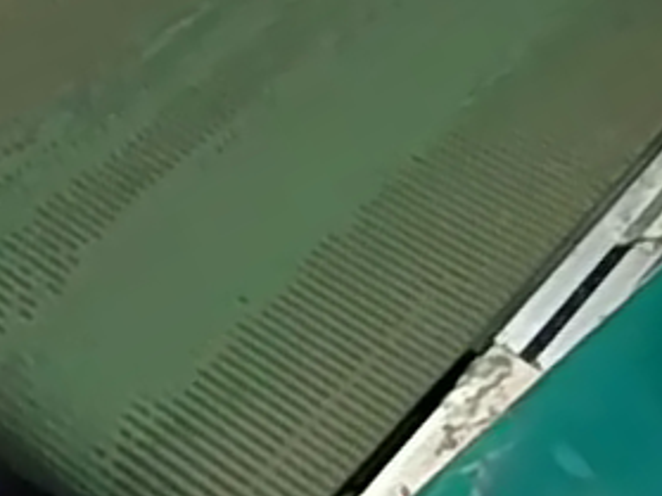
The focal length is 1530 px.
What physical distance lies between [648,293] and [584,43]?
21.0 centimetres

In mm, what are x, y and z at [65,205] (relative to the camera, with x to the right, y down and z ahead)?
(-144, -24, 850)

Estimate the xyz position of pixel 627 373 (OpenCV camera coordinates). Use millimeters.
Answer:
(140, 59, 719)

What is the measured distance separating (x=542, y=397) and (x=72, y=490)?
0.241 metres

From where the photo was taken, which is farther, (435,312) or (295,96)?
(295,96)

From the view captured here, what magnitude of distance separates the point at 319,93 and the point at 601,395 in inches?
10.69

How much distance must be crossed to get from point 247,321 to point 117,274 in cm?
9.1

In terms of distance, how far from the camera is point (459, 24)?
92.1 cm

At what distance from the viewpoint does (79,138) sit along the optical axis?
0.882m

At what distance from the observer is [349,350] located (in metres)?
0.774

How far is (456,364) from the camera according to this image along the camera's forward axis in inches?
30.59

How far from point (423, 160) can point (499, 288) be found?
96mm

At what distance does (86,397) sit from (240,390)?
8.1 cm

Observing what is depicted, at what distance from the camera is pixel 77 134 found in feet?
2.899

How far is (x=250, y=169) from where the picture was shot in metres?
0.881

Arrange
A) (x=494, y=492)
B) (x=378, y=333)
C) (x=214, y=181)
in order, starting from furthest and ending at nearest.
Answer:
1. (x=214, y=181)
2. (x=378, y=333)
3. (x=494, y=492)

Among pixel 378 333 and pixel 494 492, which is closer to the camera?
pixel 494 492

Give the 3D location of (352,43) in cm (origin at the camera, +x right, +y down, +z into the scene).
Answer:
(1.2, -12.1, 90.4)

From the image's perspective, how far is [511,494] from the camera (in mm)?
693

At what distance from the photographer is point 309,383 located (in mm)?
765

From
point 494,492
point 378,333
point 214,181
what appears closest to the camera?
point 494,492

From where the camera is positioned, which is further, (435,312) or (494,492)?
(435,312)

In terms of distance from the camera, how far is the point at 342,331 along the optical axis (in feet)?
2.558
